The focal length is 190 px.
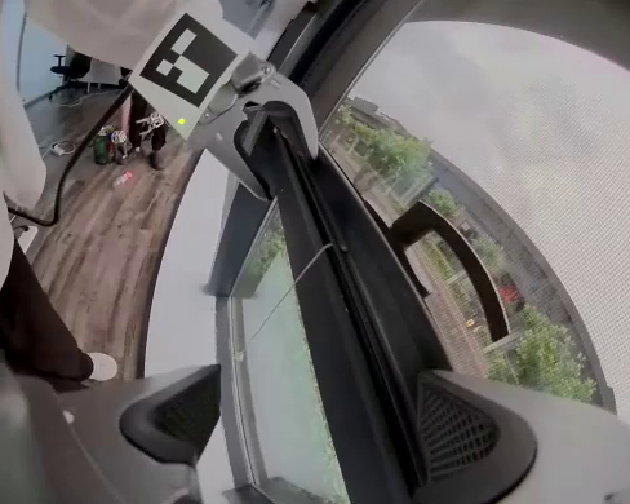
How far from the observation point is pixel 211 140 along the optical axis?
0.515 ft

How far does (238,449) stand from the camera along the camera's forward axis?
0.514 m

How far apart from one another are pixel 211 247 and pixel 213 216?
286 millimetres

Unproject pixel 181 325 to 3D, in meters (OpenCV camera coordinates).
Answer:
(-0.625, 0.326, 0.758)

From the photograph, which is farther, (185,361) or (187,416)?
(185,361)

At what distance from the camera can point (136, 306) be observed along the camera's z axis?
727 millimetres

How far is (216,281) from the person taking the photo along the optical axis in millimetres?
861

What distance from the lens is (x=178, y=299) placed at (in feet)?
2.695

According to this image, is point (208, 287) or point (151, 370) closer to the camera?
point (151, 370)

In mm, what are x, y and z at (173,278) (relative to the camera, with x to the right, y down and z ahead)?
(-730, 122, 869)

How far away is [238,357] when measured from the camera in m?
0.784

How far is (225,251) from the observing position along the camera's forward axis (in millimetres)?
749

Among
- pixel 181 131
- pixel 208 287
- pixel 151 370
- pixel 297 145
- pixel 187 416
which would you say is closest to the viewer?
pixel 187 416

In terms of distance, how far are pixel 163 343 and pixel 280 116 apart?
3.146ft

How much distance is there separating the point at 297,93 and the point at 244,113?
56 mm

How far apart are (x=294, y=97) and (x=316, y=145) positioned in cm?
5.6

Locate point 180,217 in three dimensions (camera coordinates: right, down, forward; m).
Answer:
(-0.871, -0.239, 1.119)

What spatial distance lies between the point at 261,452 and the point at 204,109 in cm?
98.9

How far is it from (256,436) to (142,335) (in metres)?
0.679

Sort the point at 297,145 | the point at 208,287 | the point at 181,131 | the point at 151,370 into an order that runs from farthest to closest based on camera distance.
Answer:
the point at 208,287 > the point at 151,370 > the point at 297,145 > the point at 181,131

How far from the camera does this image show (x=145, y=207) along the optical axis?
108.1 cm

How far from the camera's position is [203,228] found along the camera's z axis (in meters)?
1.149

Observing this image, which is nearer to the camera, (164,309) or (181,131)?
(181,131)
